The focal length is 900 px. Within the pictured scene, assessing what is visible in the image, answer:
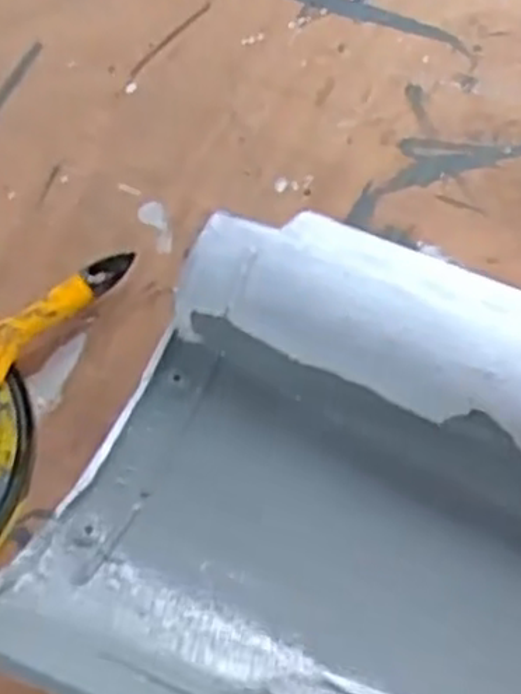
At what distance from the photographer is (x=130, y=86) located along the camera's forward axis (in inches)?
26.58

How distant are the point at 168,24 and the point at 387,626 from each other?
46.2 centimetres

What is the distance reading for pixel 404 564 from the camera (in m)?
0.502

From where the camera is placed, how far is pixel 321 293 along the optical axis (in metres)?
0.516

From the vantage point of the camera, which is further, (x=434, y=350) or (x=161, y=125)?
(x=161, y=125)

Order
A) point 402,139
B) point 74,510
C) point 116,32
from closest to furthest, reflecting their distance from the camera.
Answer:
point 74,510 → point 402,139 → point 116,32

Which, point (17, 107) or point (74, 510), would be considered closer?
point (74, 510)

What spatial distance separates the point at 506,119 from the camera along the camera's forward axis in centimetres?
61.6

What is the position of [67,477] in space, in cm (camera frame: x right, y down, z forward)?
(-11.4, 7.7, 56.0)

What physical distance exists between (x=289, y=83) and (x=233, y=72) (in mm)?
45

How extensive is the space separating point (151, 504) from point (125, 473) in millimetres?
24

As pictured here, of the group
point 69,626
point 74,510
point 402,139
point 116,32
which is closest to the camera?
point 69,626

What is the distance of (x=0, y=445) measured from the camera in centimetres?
56.5

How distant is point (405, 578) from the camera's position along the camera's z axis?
501mm

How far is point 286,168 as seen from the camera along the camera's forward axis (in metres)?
0.622

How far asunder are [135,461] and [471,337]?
0.676ft

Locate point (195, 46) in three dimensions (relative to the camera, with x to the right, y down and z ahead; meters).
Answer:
(-0.050, -0.230, 0.676)

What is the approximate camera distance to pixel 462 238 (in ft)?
1.927

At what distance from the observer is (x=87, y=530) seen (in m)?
0.512

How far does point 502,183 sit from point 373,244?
0.392ft

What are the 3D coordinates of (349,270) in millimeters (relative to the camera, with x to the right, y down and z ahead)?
(52, -45, 520)

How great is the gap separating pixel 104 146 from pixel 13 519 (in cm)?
26.8

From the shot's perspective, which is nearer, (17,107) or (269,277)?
(269,277)
